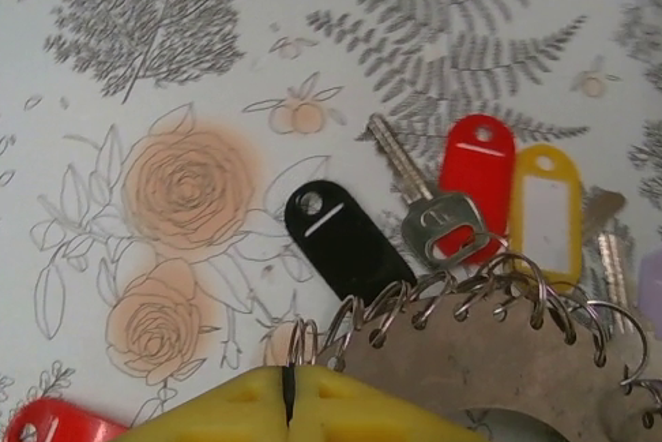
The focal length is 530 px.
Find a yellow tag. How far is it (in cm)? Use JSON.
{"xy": [546, 212], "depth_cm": 16.7}
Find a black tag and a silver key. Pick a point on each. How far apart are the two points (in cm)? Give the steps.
Black tag: at (338, 233), depth ≈ 15.5 cm
Silver key: at (440, 220), depth ≈ 16.0 cm
Difference in the image plane ≈ 3.2 cm
Depth difference = 16.0 − 15.5 = 0.5 cm
Total distance = √(difference in the image plane² + depth difference²) = √(3.2² + 0.5²) = 3.2 cm
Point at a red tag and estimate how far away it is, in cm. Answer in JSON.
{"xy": [480, 164], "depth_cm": 16.7}
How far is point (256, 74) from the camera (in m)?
0.172
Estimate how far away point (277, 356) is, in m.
0.150
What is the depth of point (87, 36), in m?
0.171
